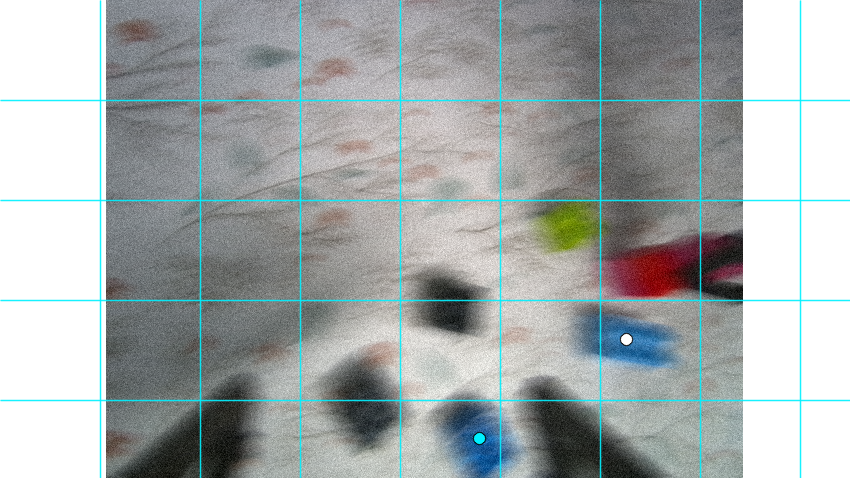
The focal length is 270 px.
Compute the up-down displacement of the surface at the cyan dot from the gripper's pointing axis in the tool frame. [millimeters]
down 94

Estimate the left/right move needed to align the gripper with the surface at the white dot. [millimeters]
right 180

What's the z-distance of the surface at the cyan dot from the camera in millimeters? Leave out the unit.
170

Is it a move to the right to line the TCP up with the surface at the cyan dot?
Yes.

